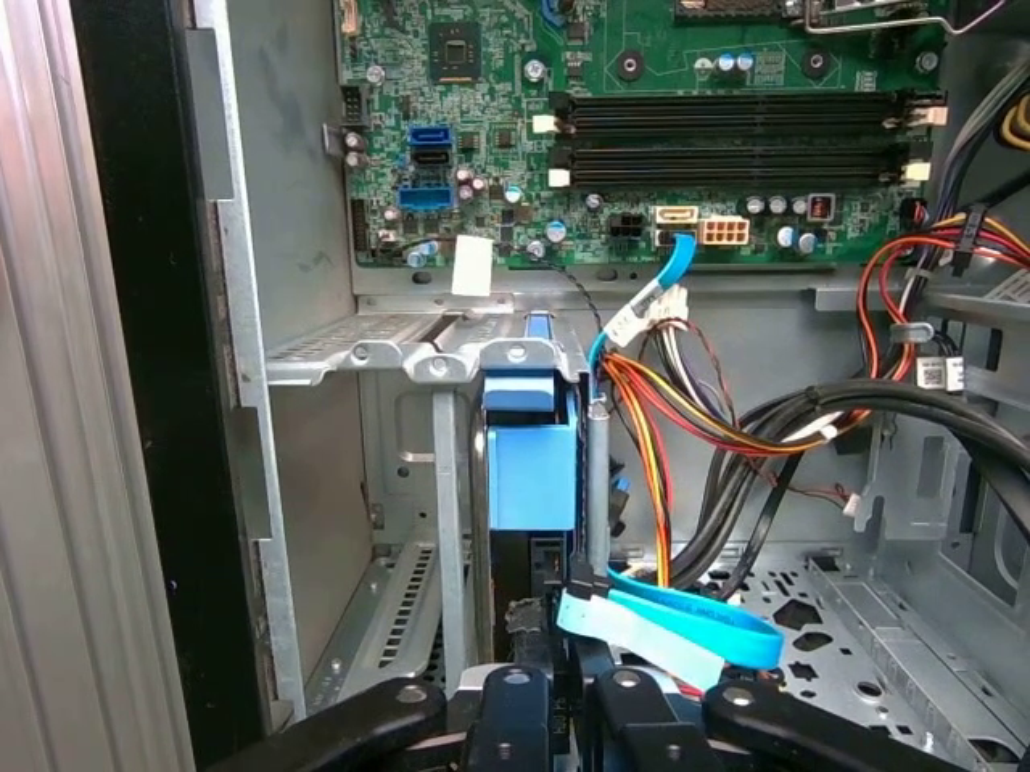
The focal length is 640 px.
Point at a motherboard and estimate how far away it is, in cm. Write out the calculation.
Location: (573, 132)
Opposite edges: (343, 134), (931, 134)
Span in the image = 931 - 343 = 588 px
True span ~ 23.8 cm
Distance from the camera = focal length * true span / span in the image = 640 * 23.8 / 588 = 25.9 cm
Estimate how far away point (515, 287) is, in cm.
28.8
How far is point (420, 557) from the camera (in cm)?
30.2
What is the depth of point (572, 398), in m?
0.157
